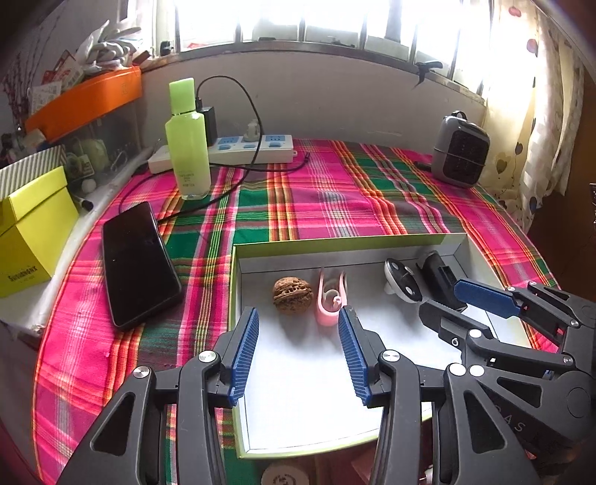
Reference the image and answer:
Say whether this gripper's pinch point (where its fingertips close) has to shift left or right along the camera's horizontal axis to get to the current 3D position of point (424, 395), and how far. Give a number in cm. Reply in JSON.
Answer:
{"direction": "right", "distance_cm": 4.6}

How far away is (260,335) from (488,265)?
22.6 centimetres

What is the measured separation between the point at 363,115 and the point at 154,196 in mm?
484

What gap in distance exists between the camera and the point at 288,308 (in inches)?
6.25

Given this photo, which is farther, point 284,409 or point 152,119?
point 152,119

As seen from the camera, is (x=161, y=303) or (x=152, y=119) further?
(x=152, y=119)

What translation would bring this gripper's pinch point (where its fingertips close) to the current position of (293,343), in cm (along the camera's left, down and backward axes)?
(0.3, 3.0, -2.7)

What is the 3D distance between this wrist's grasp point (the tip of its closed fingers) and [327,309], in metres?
0.04

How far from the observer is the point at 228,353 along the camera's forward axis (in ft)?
0.26

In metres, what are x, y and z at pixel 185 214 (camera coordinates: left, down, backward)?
(0.136, -0.047, -0.251)

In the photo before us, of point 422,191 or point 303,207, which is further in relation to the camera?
point 422,191

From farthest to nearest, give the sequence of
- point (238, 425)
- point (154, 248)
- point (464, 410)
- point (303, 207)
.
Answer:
point (303, 207) → point (154, 248) → point (238, 425) → point (464, 410)

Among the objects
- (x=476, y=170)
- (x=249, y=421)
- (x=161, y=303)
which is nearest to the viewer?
(x=249, y=421)

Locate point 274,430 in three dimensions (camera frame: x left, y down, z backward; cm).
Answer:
(1.5, 11.2, -11.4)

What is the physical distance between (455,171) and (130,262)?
20.19 inches

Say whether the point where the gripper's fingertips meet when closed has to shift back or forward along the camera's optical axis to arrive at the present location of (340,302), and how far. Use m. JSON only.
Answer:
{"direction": "forward", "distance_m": 0.034}

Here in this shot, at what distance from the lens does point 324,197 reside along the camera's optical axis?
0.28 meters

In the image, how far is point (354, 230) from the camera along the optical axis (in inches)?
9.61

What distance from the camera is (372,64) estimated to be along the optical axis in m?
0.38

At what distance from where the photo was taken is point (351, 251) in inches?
7.58

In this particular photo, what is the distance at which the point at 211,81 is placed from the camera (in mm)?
374

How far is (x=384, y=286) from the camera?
191mm

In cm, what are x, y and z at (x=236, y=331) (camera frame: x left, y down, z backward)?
(2.7, 3.5, -9.5)

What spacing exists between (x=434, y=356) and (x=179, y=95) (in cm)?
35.2

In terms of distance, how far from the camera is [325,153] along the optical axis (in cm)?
38.8

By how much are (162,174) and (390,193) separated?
1.204 ft

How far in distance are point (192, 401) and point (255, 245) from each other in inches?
5.16
